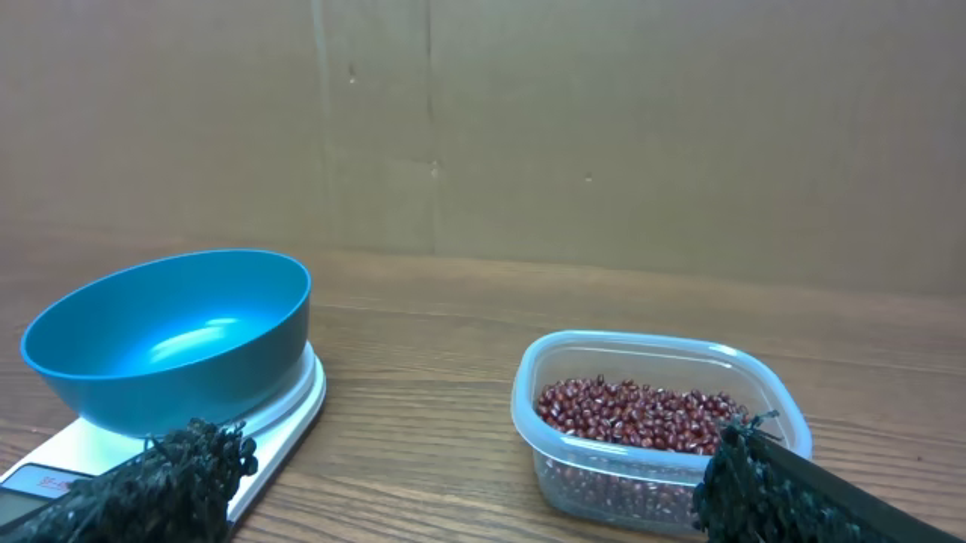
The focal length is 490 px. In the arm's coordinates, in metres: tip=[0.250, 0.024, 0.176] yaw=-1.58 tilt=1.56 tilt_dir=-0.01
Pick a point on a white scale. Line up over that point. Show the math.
White scale: at (85, 450)
Where the gripper would land: below the picture
Error right in the picture ≈ -0.251 m
Error up in the picture ≈ 0.160 m
Picture right, in the arm's axes = (cos(yaw), sin(yaw)) = (cos(-1.58), sin(-1.58)) = (-0.009, -1.000)
Picture up, in the arm's axes = (-sin(yaw), cos(yaw)) = (1.000, -0.009)
Move = error right × picture right + error up × picture up = -0.251 × (-0.009, -1.000) + 0.160 × (1.000, -0.009) = (0.162, 0.250) m
Target = tip + move = (0.250, 0.024) + (0.162, 0.250) = (0.412, 0.274) m
Distance to move = √(0.162² + 0.250²) = 0.298 m
Lined up already (within 0.02 m)? 0.298 ≥ 0.02, so no
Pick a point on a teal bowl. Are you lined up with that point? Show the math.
Teal bowl: at (166, 346)
Where the gripper would land: below the picture
Error right in the picture ≈ -0.242 m
Error up in the picture ≈ 0.245 m
Picture right, in the arm's axes = (cos(yaw), sin(yaw)) = (cos(-1.58), sin(-1.58)) = (-0.009, -1.000)
Picture up, in the arm's axes = (-sin(yaw), cos(yaw)) = (1.000, -0.009)
Move = error right × picture right + error up × picture up = -0.242 × (-0.009, -1.000) + 0.245 × (1.000, -0.009) = (0.247, 0.240) m
Target = tip + move = (0.250, 0.024) + (0.247, 0.240) = (0.497, 0.264) m
Distance to move = √(0.247² + 0.240²) = 0.344 m
Lined up (within 0.02 m)? 0.344 ≥ 0.02, so no
